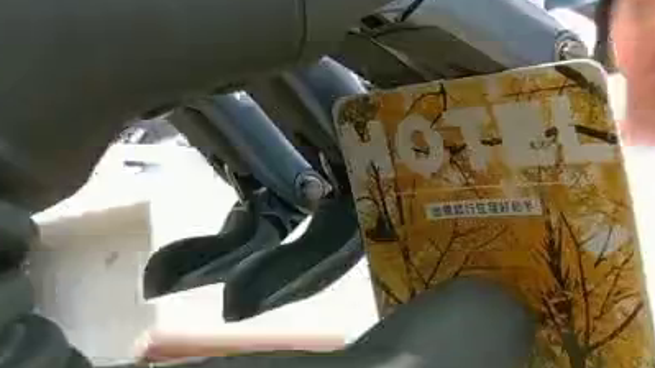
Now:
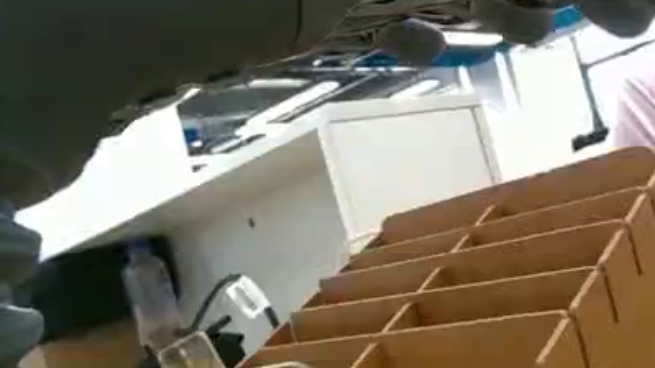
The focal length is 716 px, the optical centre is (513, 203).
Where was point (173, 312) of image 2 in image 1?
hidden
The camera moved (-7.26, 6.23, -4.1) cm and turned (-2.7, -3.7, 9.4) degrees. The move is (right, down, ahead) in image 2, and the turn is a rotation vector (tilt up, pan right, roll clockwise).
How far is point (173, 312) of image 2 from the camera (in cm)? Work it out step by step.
Same point in image 1: hidden, so can't triangulate
Depth by eye ≈ 114.9 cm
